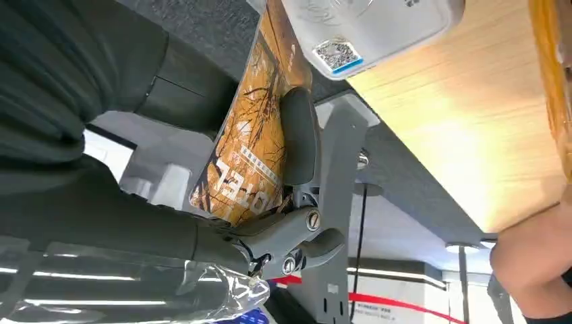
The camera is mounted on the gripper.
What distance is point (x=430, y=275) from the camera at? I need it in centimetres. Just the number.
498.5
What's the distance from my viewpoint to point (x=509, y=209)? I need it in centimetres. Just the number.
40.6
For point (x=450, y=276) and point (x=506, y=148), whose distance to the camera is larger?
point (x=450, y=276)
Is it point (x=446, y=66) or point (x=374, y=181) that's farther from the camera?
point (x=374, y=181)
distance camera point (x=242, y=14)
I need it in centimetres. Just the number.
110.5
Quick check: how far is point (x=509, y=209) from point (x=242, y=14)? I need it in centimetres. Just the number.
105.9
